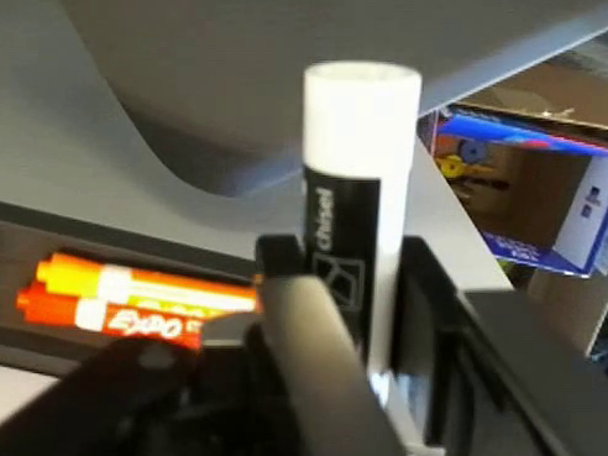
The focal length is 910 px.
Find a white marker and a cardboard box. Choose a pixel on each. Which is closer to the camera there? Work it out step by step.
White marker: pixel (360, 95), depth ~ 13.9 cm
Cardboard box: pixel (548, 185), depth ~ 124.4 cm
Compare the depths: 13.9 < 124.4
Closer to the camera: white marker
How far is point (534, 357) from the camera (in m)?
0.121
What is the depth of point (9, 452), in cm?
9.7
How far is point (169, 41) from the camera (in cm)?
53.8
